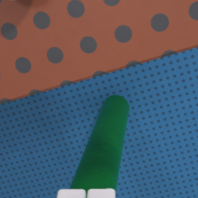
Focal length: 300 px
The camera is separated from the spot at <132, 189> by 1.106 meters.
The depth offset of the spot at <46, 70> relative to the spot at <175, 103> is -0.766 meters.
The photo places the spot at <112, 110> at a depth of 0.865 meters.
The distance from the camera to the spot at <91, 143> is 0.697 meters.
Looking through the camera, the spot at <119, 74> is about 0.965 meters away.
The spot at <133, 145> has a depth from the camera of 1.044 meters.
